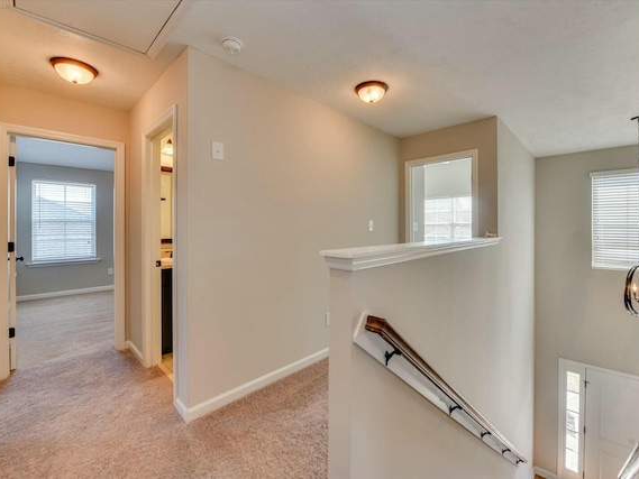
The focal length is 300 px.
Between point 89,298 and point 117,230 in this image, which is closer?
point 117,230

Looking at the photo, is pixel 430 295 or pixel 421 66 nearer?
pixel 430 295

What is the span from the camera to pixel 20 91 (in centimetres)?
260

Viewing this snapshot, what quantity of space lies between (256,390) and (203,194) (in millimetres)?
1534

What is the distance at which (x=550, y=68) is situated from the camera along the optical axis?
2133 mm

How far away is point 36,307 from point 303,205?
5039 millimetres

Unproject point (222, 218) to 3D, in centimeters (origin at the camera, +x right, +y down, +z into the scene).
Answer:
(-68, -15, 216)

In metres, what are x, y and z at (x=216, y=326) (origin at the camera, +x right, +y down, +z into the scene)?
(-0.72, 0.62, 2.13)

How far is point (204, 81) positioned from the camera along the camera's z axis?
2.06 m

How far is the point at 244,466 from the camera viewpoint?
164 cm

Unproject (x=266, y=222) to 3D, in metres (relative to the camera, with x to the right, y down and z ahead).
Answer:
(-0.42, -0.14, 2.43)

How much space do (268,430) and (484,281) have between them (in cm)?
203

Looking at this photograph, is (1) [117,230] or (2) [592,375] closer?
(1) [117,230]

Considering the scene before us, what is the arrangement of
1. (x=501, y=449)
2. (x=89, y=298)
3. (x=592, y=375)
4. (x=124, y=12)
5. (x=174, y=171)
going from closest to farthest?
(x=124, y=12)
(x=174, y=171)
(x=501, y=449)
(x=592, y=375)
(x=89, y=298)

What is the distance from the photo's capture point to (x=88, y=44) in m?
2.00

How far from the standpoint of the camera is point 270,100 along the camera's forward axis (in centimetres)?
244

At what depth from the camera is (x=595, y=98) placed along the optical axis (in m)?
2.54

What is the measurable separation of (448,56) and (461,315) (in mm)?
1830

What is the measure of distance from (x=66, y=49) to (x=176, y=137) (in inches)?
35.9

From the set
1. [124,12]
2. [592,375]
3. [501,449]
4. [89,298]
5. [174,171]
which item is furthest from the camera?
[89,298]

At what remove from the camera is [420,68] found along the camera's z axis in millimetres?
2235

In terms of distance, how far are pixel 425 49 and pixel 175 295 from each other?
2400 millimetres

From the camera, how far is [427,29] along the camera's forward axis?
70.3 inches
